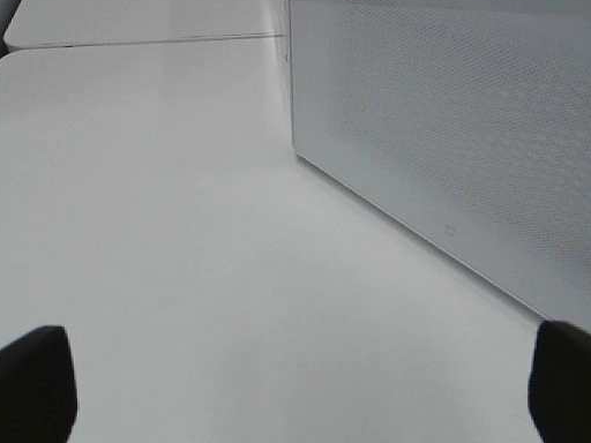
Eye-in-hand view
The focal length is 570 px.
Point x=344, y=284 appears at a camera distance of 17.2 inches.
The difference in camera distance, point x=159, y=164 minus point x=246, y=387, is 6.2 inches.
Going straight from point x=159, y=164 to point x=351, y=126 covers 7.8 inches.
